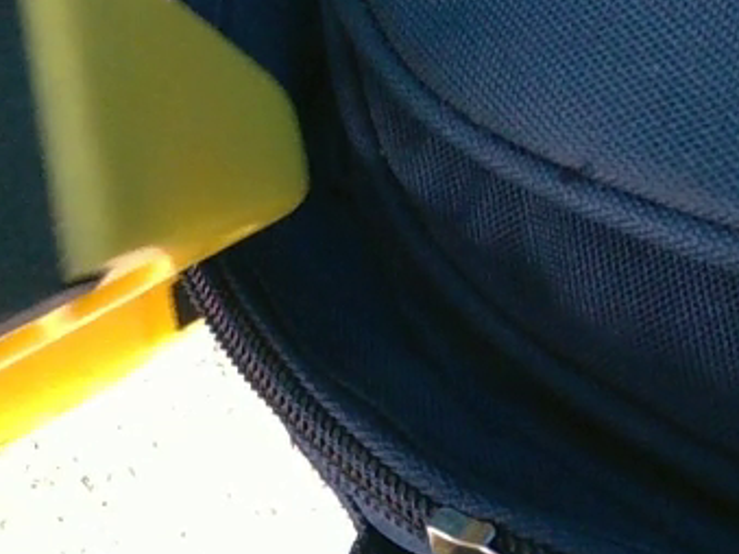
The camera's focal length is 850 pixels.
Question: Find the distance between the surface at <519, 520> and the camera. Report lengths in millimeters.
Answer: 79 mm.

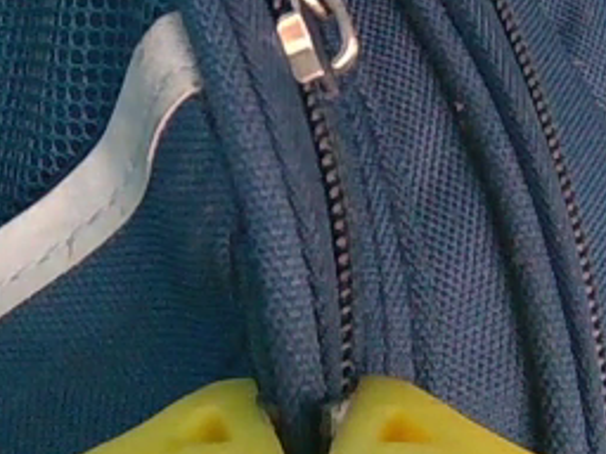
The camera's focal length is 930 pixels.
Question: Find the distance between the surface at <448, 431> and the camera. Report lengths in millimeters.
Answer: 83 mm.

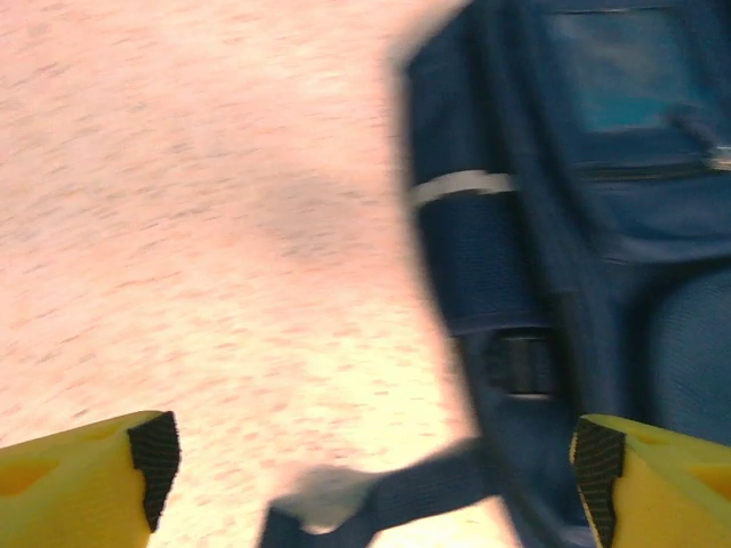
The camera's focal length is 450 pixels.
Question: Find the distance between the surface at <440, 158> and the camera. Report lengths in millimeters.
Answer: 245 mm.

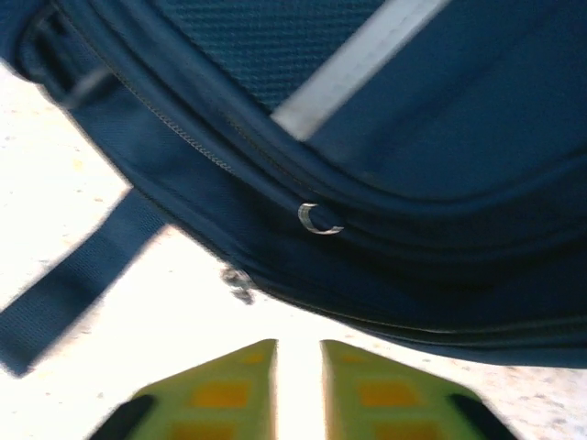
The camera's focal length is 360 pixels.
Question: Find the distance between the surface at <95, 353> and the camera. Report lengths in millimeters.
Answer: 169 mm.

